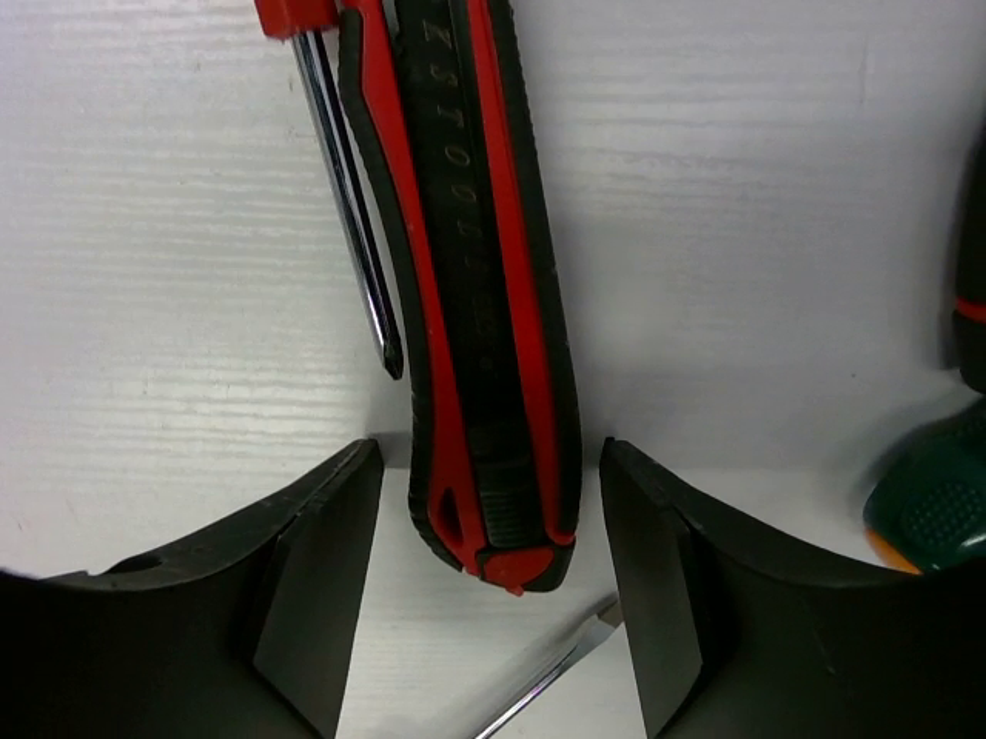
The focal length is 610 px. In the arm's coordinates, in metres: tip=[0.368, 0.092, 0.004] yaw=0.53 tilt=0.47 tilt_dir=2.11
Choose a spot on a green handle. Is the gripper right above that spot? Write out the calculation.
Green handle: at (940, 493)
Spot straight below the gripper: (487, 451)
Gap right in the image ~ 0.098 m
Gap up in the image ~ -0.001 m
Image right, in the arm's axes = (cos(yaw), sin(yaw)) = (cos(0.53), sin(0.53)) = (0.863, 0.506)
Image up, in the arm's axes = (-sin(yaw), cos(yaw)) = (-0.506, 0.863)
Move = gap right * image right + gap up * image up = 0.098 * (0.863, 0.506) + (-0.001) * (-0.506, 0.863) = (0.085, 0.049) m
New position = tip + move = (0.368, 0.092) + (0.085, 0.049) = (0.453, 0.141) m
Distance to move = sqrt(0.085**2 + 0.049**2) = 0.098 m
Lined up (within 0.02 m)? 0.098 >= 0.02, so no
